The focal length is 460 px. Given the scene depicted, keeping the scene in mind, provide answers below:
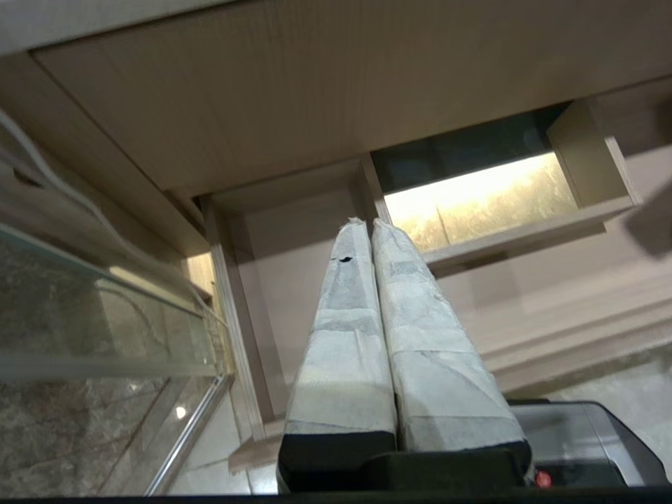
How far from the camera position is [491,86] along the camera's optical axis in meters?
0.588

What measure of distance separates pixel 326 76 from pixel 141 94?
0.586ft

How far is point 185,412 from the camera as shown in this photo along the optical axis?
95.7 centimetres

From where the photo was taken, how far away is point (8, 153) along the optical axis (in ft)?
1.206

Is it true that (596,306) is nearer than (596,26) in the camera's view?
No

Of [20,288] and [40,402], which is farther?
[40,402]

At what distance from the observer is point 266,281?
31.47 inches

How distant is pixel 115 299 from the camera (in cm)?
58.3

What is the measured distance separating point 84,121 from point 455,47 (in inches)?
14.81

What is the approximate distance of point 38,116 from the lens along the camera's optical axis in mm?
389

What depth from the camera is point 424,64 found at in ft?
1.609

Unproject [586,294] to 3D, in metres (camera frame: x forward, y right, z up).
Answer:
(0.814, 0.450, -0.077)

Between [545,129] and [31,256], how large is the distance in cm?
89.9

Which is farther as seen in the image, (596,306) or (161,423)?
(161,423)

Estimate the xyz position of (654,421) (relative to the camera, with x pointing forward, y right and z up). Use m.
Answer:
(1.003, 0.710, -0.377)

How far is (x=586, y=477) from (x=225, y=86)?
81.3 centimetres

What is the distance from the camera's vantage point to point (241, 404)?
100.5 cm
